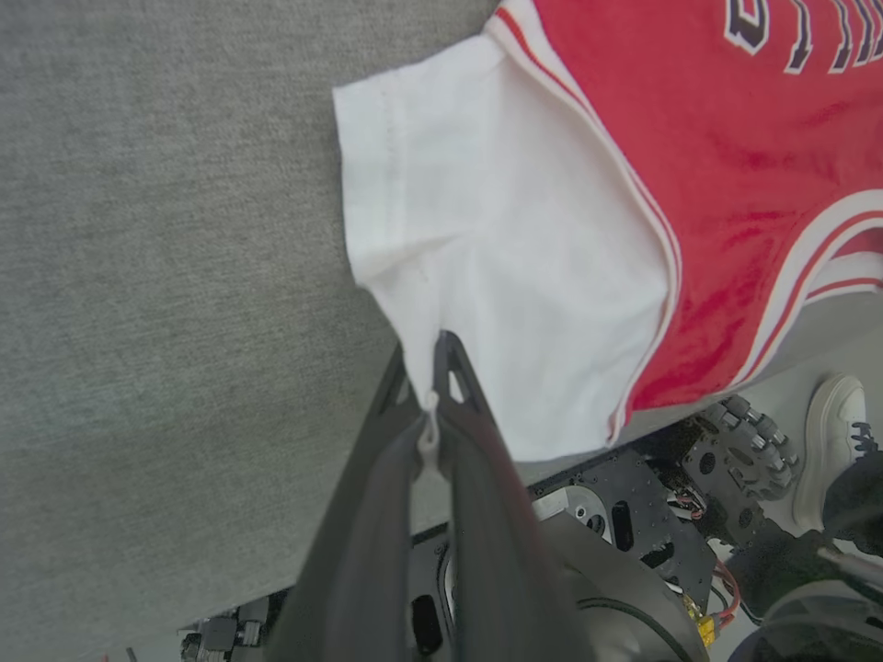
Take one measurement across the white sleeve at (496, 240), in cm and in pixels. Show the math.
Real size ~ 14.4 cm
Edge pixels: (406, 67), (603, 444)
Size in pixels = sqrt((603 - 406)**2 + (444 - 67)**2) = 425 px
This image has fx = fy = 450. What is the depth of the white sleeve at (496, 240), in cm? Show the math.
Distance = focal length * real size / size in pixels = 450 * 14.4 / 425 = 15.2 cm
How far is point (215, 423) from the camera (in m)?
0.128
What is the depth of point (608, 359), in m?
0.158
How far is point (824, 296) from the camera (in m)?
0.223
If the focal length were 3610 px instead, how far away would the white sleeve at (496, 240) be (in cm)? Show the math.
Distance = focal length * real size / size in pixels = 3610 * 14.4 / 425 = 122.3 cm
